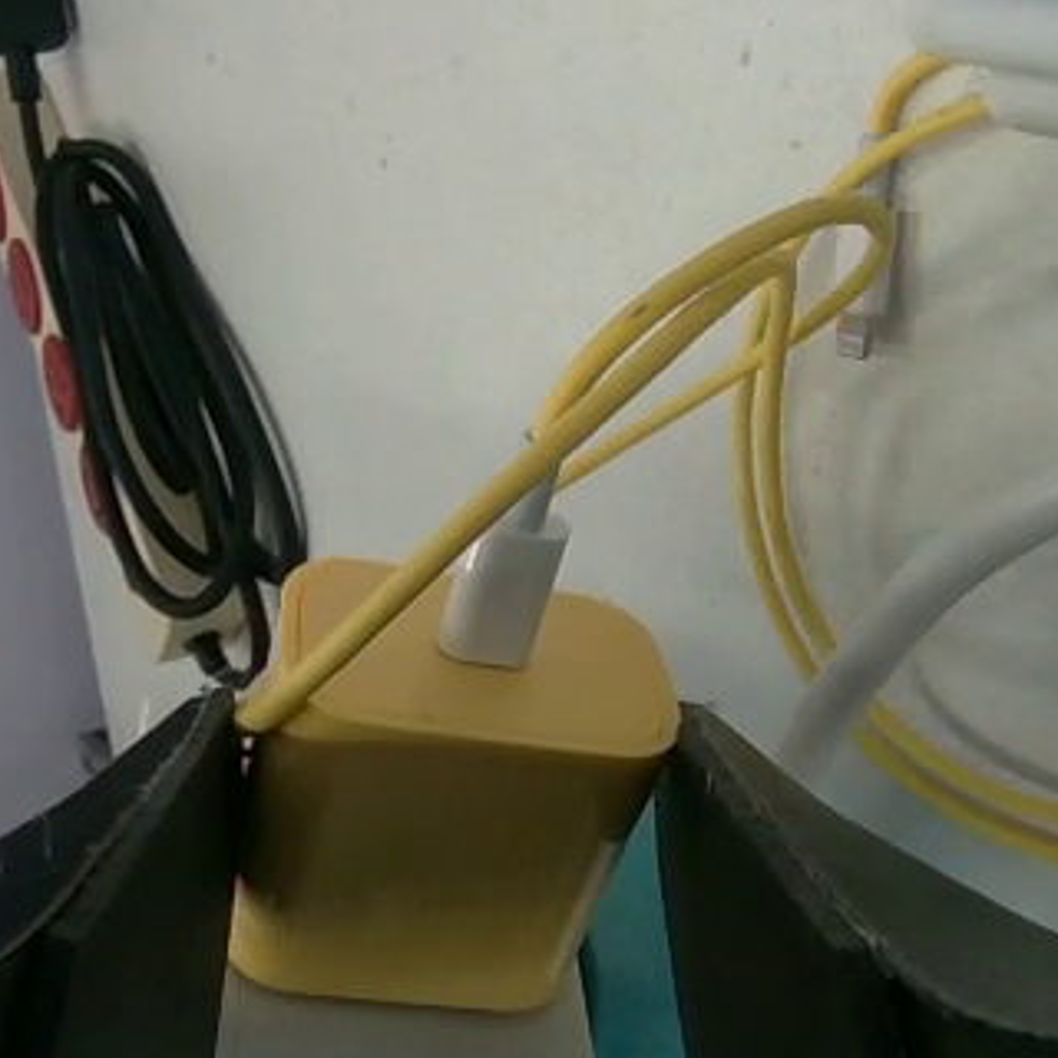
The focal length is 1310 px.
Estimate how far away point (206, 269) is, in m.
0.406
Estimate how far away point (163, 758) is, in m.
0.122
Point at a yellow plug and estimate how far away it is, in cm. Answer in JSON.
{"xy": [451, 805], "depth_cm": 13.0}
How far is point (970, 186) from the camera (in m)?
0.168
